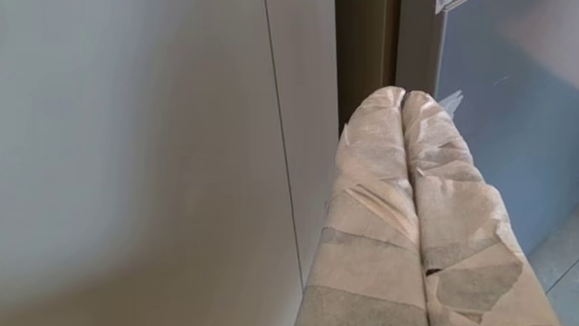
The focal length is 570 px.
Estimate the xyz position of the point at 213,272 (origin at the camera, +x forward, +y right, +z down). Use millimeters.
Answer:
(571, -73, 105)

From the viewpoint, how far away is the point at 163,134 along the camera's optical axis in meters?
0.423

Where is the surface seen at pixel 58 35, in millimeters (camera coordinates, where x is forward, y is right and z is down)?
(329, -127, -71)

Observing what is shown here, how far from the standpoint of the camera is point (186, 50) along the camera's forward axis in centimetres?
39.0

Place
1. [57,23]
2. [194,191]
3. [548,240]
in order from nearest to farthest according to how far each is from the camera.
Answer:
[57,23], [194,191], [548,240]

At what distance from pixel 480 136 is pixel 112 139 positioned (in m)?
0.379

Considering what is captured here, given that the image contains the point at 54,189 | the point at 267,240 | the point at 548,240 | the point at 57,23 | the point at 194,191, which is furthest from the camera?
the point at 548,240

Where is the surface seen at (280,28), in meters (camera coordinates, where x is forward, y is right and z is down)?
(0.436, -0.007, -0.103)

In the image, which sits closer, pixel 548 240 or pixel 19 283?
pixel 19 283

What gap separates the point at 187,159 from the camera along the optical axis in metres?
0.455

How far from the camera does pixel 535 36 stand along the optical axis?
1.773ft

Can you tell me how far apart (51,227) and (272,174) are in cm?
20.2

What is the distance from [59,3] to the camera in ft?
1.042

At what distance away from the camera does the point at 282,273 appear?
2.181 ft

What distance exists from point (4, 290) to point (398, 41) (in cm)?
35.5

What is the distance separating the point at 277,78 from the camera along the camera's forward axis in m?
0.467

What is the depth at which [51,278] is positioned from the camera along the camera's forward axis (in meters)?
0.436

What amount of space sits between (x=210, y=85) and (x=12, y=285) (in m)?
0.192

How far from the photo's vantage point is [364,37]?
50.6cm

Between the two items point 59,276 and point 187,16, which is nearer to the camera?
point 187,16

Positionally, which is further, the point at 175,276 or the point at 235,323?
the point at 235,323

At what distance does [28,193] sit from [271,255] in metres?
0.298

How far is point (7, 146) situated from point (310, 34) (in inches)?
9.16
